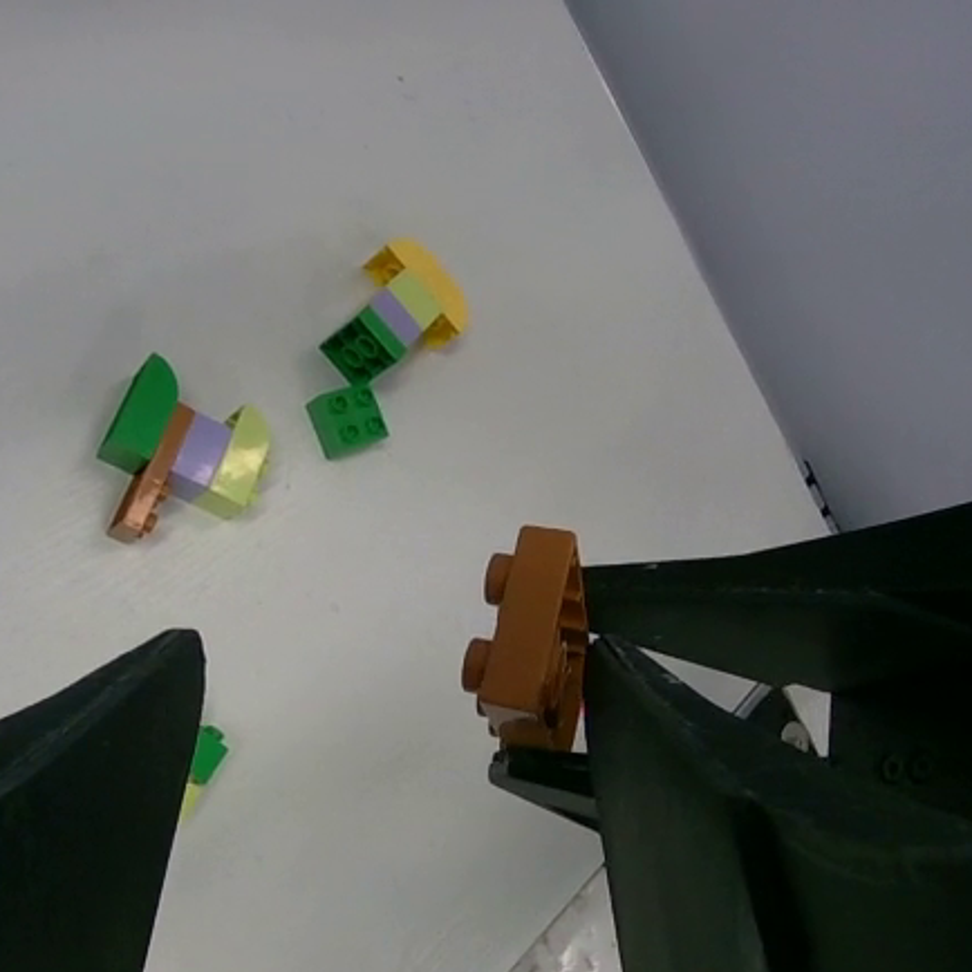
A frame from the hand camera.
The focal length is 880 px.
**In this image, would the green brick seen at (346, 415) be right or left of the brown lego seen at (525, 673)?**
left

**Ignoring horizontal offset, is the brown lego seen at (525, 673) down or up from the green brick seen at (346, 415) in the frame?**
down

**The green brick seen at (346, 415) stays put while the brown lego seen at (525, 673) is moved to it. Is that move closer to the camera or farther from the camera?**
farther

